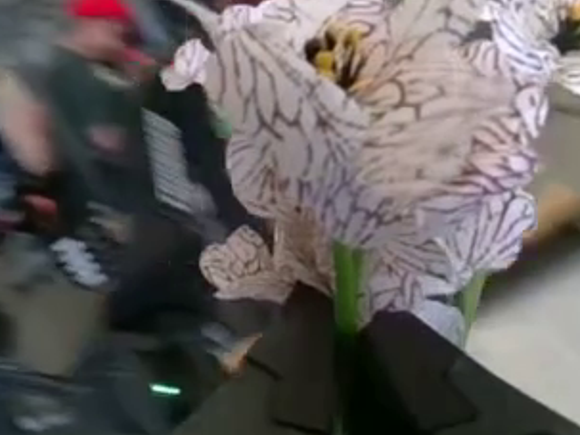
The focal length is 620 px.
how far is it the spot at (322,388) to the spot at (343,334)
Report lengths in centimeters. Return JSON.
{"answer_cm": 1.9}

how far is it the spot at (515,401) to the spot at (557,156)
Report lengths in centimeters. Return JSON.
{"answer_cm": 306.6}

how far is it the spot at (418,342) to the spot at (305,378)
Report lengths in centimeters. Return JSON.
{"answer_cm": 1.8}

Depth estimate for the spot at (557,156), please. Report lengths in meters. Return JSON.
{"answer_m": 2.871}

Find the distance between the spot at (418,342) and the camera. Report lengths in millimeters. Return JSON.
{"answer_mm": 79}

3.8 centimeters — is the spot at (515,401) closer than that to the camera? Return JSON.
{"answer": false}

